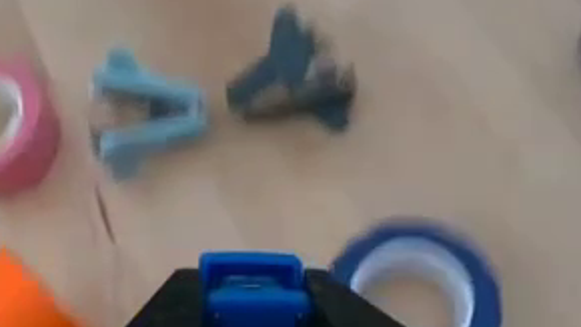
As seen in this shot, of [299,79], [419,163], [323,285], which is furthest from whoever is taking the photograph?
[419,163]

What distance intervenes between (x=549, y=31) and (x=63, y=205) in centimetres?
23.6

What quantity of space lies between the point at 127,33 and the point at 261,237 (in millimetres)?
135

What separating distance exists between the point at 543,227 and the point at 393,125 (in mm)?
74

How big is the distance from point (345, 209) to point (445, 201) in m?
0.04

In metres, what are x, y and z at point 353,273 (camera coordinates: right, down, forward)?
(0.023, 0.041, 0.245)

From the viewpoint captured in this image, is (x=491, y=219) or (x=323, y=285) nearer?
(x=323, y=285)

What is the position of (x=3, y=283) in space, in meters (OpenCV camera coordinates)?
(-0.098, 0.041, 0.210)

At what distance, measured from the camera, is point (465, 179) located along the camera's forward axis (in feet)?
0.93

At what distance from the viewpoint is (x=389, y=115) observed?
300 mm

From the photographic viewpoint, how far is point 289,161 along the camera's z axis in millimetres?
292

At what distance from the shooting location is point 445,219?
0.28 m

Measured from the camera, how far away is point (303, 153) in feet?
0.96

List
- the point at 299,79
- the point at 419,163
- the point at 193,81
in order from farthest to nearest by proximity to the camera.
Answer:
1. the point at 193,81
2. the point at 419,163
3. the point at 299,79

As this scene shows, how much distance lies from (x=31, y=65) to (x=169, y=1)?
0.08 metres

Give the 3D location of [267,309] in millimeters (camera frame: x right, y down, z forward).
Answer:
(-3, 20, 91)

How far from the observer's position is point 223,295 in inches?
3.60

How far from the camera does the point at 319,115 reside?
0.30m

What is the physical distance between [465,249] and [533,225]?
44 millimetres

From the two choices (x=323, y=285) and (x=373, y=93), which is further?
(x=373, y=93)

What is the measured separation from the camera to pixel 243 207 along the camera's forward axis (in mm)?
283

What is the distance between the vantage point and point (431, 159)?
0.948 ft

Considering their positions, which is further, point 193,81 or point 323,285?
point 193,81
